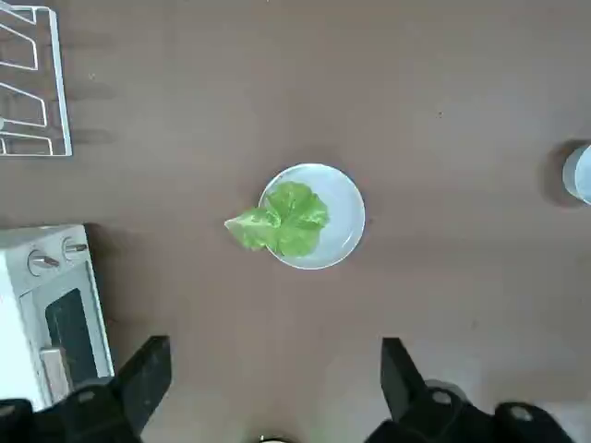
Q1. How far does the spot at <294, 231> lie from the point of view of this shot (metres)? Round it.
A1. I'd estimate 0.62 m.

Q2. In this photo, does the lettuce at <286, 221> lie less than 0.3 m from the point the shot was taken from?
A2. No.

